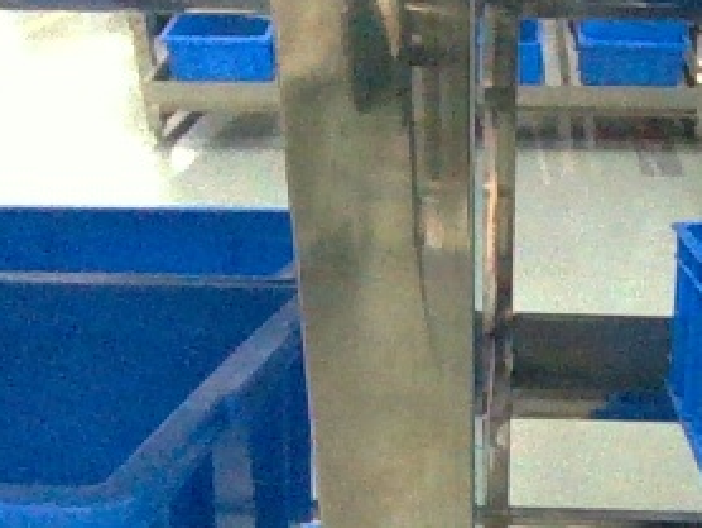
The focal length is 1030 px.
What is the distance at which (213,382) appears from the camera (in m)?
0.50

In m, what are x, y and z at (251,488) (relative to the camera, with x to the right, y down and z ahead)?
(-0.052, 0.118, 0.535)

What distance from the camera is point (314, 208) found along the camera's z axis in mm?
215

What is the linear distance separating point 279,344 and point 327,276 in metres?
0.35

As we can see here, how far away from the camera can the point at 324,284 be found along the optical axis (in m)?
0.22

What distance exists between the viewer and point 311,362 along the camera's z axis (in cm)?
22.9

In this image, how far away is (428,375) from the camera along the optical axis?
0.743 ft

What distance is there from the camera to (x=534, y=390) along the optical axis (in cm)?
100.5

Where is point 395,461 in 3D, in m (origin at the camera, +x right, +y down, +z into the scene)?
(0.010, 0.046, 0.235)

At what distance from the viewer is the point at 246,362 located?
21.11 inches

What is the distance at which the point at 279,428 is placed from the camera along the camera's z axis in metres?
0.59

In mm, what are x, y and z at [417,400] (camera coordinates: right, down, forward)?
(15, 31, 229)

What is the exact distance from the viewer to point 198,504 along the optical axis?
1.453ft
